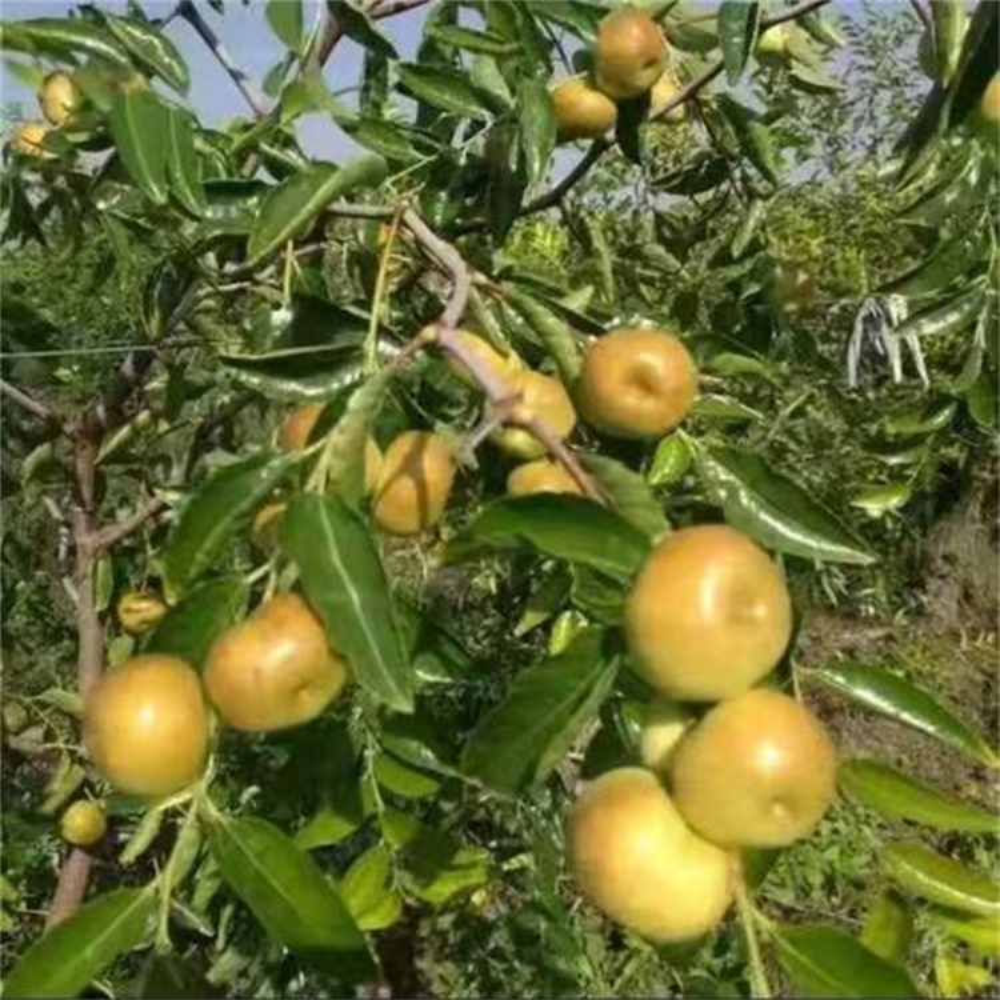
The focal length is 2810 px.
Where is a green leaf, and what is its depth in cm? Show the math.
Location: (351, 592)
Opposite edges: (303, 496), (404, 710)
Apparent size = sqrt((404 - 303)**2 + (710 - 496)**2) = 237 px
Real size ~ 5.7 cm
Depth = focal length * real size / apparent size = 2810 * 5.7 / 237 = 67.6 cm
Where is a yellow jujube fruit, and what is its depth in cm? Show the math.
Location: (707, 615)
Opposite edges: (682, 700), (734, 530)
Apparent size = sqrt((734 - 682)**2 + (700 - 530)**2) = 178 px
Real size ~ 4.2 cm
Depth = focal length * real size / apparent size = 2810 * 4.2 / 178 = 66.3 cm
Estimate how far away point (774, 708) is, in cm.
66.1
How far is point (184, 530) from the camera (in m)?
0.718
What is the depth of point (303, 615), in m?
0.690
